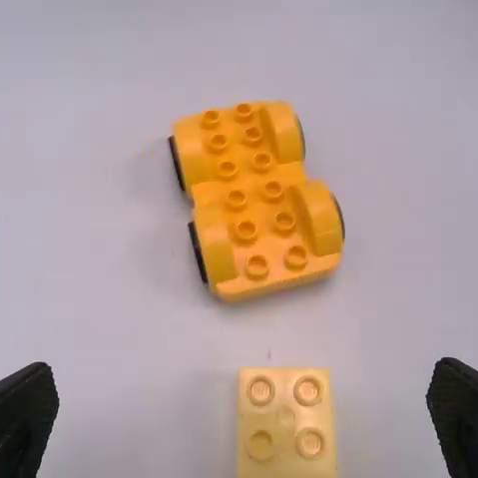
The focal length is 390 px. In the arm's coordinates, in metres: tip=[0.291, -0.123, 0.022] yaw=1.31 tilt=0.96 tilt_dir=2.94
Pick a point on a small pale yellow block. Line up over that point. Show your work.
Small pale yellow block: at (286, 422)
Where the gripper would land: (254, 402)
Gap right in the picture ≈ 0.011 m
Gap up in the picture ≈ -0.006 m
Picture right, in the arm's axes = (cos(yaw), sin(yaw)) = (cos(1.31), sin(1.31)) = (0.258, 0.966)
Picture up, in the arm's axes = (-sin(yaw), cos(yaw)) = (-0.966, 0.258)
Move = gap right × picture right + gap up × picture up = 0.011 × (0.258, 0.966) + (-0.006) × (-0.966, 0.258) = (0.009, 0.009) m
Goal = tip + move = (0.291, -0.123) + (0.009, 0.009) = (0.300, -0.114) m
Distance to move = √(0.009² + 0.009²) = 0.013 m
Lined up to begin with (within 0.02 m)? 0.013 < 0.02, so yes
